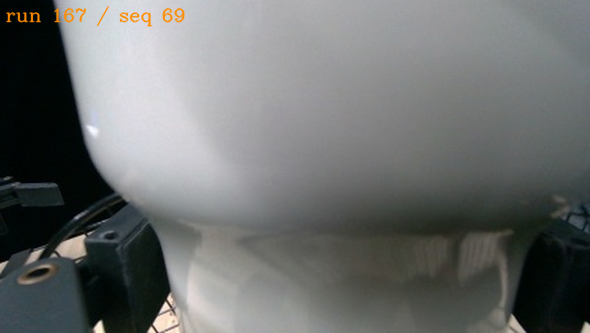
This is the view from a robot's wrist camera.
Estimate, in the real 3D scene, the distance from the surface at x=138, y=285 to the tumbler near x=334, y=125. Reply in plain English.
About 5.6 cm apart.

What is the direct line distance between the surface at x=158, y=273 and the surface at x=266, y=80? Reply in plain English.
They're about 5.7 cm apart.

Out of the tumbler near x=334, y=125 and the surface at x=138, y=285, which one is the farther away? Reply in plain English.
The surface at x=138, y=285 is farther.

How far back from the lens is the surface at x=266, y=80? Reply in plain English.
The depth is 4.6 cm.

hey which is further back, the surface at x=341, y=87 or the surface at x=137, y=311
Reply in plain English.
The surface at x=137, y=311 is farther.

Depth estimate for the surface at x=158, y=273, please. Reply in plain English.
Depth: 7.4 cm.

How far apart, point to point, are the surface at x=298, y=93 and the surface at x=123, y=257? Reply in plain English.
~5.0 cm

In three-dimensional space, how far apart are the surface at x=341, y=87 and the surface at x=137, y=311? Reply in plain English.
6.5 cm or so.

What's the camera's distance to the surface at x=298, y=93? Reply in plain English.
Depth: 4.6 cm.

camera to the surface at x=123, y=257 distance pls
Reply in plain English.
Roughly 6.3 cm.

